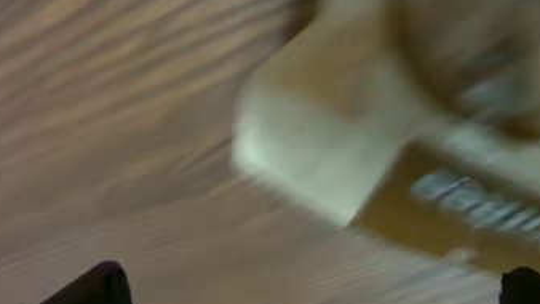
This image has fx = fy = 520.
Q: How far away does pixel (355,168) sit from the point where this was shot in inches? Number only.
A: 5.5
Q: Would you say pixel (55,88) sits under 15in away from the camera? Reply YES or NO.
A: YES
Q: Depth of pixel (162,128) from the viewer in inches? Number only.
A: 8.0
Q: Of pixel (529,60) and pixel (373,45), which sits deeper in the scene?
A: pixel (373,45)
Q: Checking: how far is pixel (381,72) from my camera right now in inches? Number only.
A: 4.7
